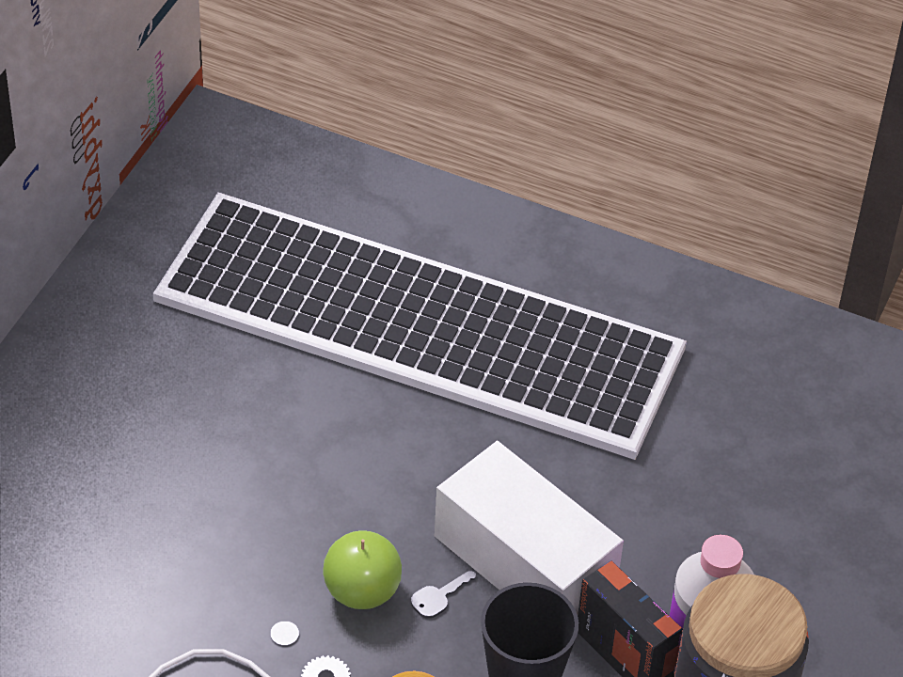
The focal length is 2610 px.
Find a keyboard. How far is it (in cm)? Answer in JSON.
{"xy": [424, 323], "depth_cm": 219.1}
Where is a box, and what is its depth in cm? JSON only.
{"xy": [627, 625], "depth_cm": 193.7}
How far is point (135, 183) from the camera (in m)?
2.309
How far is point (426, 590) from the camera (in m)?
2.029
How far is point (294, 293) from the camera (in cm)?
220.8
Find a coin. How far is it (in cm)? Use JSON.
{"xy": [284, 633], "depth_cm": 200.0}
